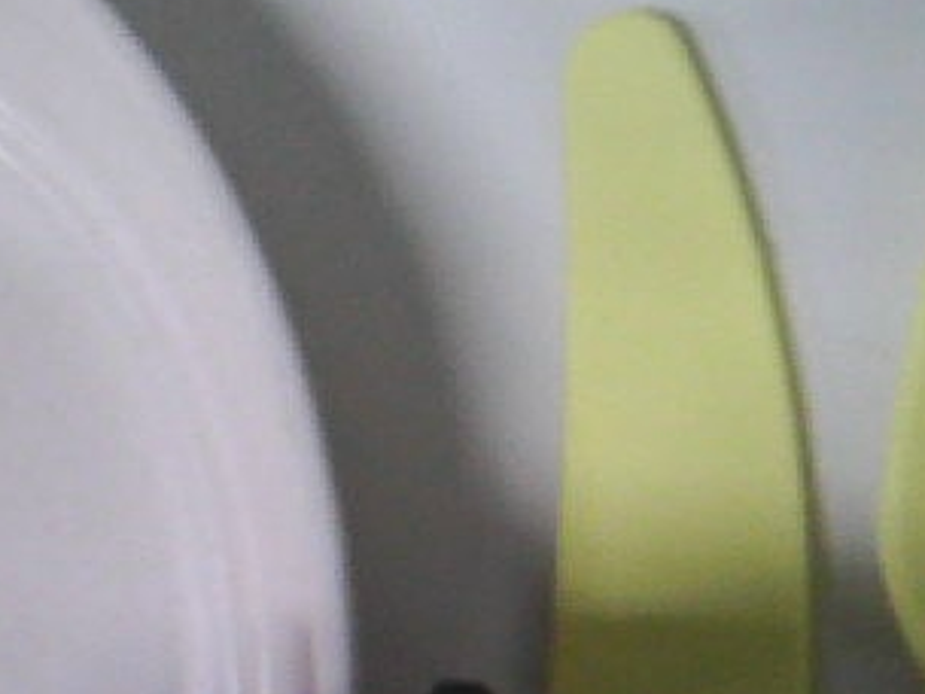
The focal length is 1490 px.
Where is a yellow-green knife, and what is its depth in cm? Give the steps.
Position in the image: (680, 668)
Edge pixels: (564, 456), (804, 456)
Size in the image = 804 - 564 = 240 px
True size ≈ 2.1 cm
Depth = focal length · true size / size in the image = 1490 · 2.1 / 240 = 13.0 cm
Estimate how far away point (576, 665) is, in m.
0.133
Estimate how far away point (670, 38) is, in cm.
13.6
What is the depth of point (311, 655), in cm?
13.4
